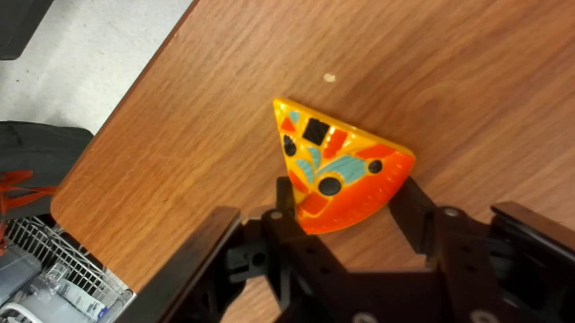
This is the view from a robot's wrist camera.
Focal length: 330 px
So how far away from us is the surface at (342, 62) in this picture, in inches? 6.4 inches.
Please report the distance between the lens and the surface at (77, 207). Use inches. 8.0 inches, roughly.
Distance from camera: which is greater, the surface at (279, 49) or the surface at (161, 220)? The farther one is the surface at (161, 220).
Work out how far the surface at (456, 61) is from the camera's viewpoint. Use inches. Maybe 6.1 inches.
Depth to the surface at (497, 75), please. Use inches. Its depth is about 6.1 inches.
